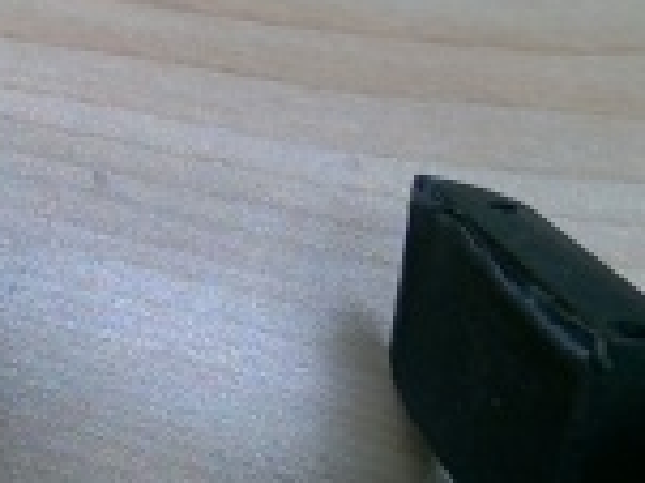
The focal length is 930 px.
depth from camera for the spot at (523, 168) Answer: 131 mm.
Between the spot at (318, 211) and the spot at (480, 207), which is at greater depth? Answer: The spot at (318, 211).
how far away is the spot at (548, 104) from the camera in this shot Answer: 137 mm.
how far is the spot at (595, 314) from the spot at (514, 378) in real life Answer: 9 mm.
What is the distance between the spot at (155, 374) and the spot at (548, 104), measured point to point? Answer: 67 mm.
